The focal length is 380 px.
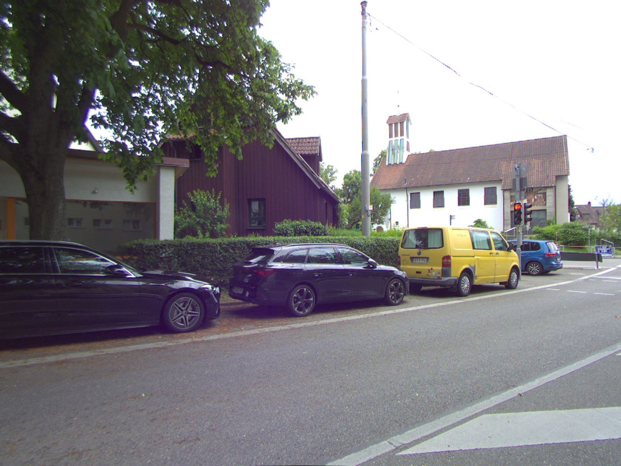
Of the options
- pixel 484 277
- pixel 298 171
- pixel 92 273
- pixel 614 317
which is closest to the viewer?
pixel 92 273

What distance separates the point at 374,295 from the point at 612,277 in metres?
12.0

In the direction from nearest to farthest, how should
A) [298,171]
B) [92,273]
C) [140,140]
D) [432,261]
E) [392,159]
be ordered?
[92,273]
[140,140]
[432,261]
[298,171]
[392,159]

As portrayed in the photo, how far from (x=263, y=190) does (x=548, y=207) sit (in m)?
39.9

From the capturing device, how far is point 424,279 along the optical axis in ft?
35.1

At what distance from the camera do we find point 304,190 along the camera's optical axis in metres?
17.7

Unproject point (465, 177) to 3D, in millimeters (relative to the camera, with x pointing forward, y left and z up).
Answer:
(50843, -20403, 7083)

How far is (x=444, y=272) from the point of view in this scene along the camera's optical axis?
10.4m

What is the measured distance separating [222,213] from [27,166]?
27.5ft

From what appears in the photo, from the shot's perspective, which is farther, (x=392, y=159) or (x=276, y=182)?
(x=392, y=159)

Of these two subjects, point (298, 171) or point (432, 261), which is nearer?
point (432, 261)

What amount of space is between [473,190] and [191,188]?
44.7 metres

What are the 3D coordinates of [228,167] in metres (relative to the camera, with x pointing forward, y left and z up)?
(17.60, 3.78, 2.91)

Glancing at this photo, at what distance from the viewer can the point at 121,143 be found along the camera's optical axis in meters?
9.34

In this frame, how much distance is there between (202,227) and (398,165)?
4813 centimetres

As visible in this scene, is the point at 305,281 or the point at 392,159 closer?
the point at 305,281

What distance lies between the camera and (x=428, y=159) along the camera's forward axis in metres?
57.7

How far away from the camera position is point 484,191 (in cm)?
6116

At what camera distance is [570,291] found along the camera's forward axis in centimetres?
1141

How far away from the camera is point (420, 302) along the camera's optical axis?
9.19 meters

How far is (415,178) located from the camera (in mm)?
55011

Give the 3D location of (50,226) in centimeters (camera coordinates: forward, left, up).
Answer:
(768, 528, 11)

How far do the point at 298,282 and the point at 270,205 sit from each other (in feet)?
34.1
